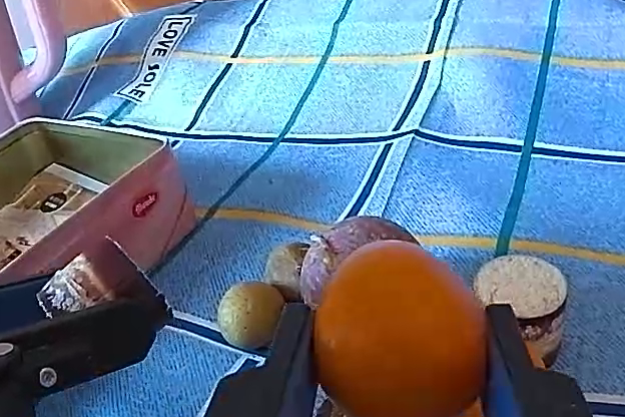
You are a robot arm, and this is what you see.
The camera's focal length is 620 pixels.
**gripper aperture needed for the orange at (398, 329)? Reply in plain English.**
The orange at (398, 329) measures 3.5 cm across.

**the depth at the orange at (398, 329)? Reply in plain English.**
The distance from the camera to the orange at (398, 329) is 10.3 cm.

